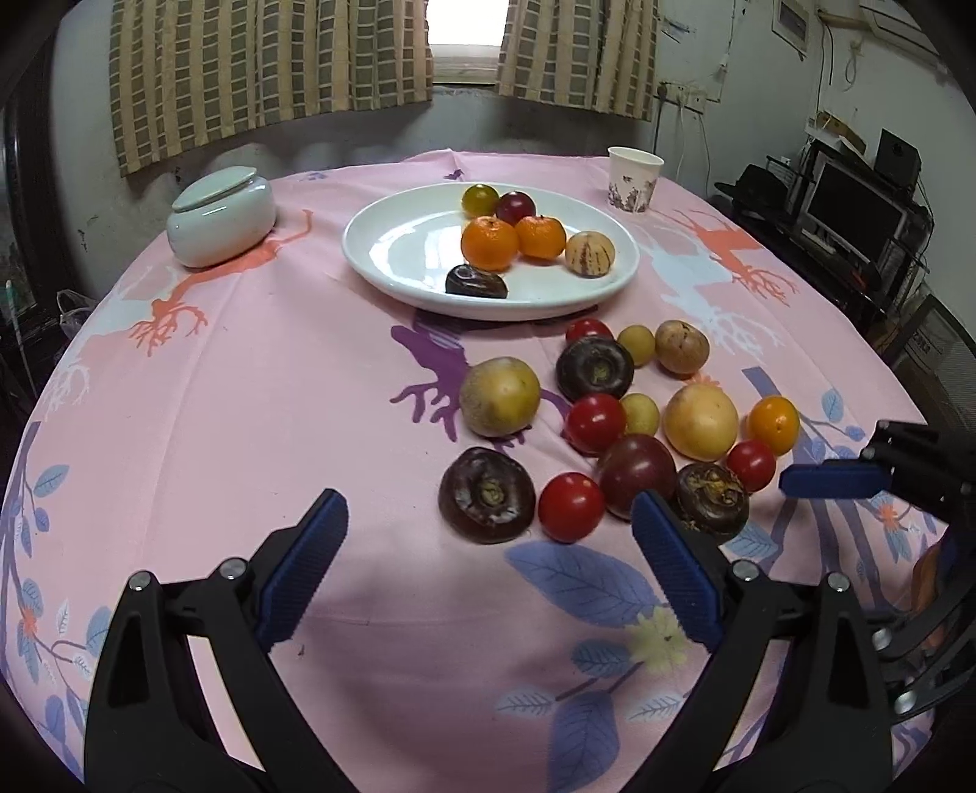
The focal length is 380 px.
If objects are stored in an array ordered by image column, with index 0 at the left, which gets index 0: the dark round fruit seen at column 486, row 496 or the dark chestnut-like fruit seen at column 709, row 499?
The dark round fruit
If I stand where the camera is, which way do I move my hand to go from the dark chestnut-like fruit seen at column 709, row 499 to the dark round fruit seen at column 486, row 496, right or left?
Left
